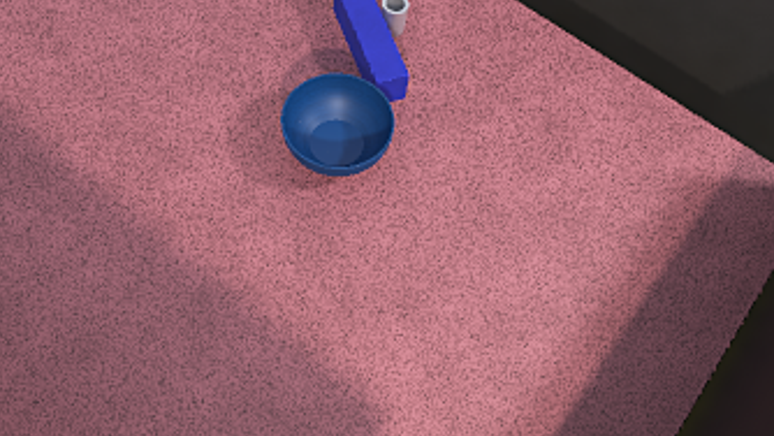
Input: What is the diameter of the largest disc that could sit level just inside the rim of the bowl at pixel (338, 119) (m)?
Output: 0.125
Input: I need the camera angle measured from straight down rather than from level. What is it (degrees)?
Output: 27
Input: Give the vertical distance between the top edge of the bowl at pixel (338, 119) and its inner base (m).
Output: 0.050
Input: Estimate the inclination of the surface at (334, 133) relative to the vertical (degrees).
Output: 89
